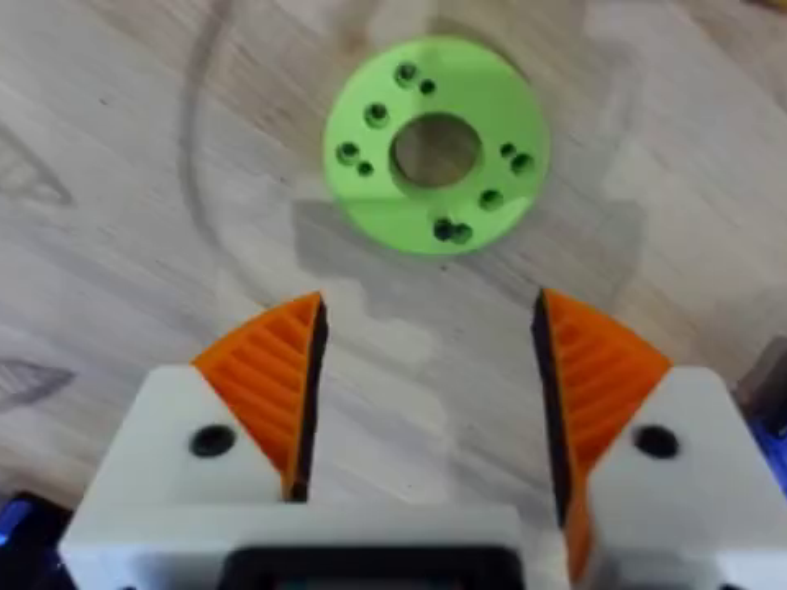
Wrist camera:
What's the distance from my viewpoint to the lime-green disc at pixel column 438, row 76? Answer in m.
0.221 metres
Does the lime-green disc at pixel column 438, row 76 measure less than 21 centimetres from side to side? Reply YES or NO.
YES
